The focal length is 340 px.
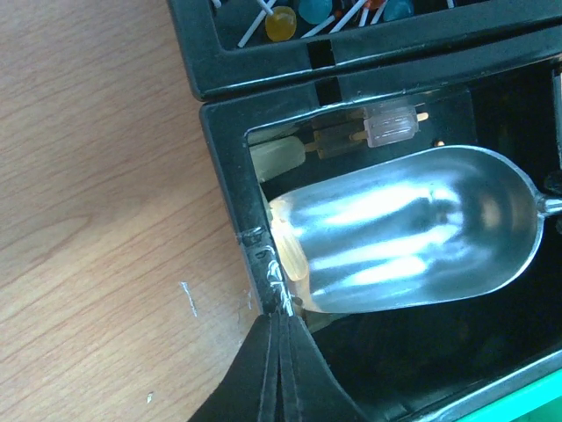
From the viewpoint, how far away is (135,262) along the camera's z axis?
0.16 meters

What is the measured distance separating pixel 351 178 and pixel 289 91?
0.187 ft

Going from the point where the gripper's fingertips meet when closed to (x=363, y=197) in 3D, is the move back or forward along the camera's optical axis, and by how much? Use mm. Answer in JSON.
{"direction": "forward", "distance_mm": 41}

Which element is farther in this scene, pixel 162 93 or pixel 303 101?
pixel 162 93

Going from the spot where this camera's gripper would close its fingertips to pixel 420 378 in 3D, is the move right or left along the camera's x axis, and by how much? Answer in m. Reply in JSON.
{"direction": "right", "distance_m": 0.054}

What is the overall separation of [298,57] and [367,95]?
22 millimetres

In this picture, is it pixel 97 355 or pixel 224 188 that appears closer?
pixel 224 188

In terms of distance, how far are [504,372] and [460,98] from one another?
0.455 feet

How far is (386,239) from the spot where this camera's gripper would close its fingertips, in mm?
65

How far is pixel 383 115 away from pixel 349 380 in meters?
0.12

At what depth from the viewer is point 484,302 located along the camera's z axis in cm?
16.5

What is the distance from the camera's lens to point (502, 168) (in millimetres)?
118

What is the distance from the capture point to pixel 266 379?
60 mm

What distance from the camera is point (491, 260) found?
126mm

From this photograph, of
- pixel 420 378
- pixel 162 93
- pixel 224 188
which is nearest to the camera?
pixel 224 188

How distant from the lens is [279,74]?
8.8 cm

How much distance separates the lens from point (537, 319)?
0.14m

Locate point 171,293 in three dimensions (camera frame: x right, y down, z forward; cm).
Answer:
(-5.1, 3.9, 16.4)

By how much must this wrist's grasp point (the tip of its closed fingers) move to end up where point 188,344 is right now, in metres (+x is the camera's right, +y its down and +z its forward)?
(-0.045, 0.031, 0.074)

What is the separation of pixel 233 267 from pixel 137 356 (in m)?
0.06

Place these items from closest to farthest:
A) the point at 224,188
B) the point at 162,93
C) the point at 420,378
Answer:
the point at 224,188
the point at 420,378
the point at 162,93

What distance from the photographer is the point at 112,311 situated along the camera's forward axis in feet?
0.52

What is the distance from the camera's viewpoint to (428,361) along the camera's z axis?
0.14 m

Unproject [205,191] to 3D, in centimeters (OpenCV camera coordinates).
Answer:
(-3.4, -1.0, 16.3)

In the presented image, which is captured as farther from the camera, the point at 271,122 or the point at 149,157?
the point at 149,157

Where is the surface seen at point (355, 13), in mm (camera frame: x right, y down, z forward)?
(38, -97, 166)

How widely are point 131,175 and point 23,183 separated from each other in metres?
0.04
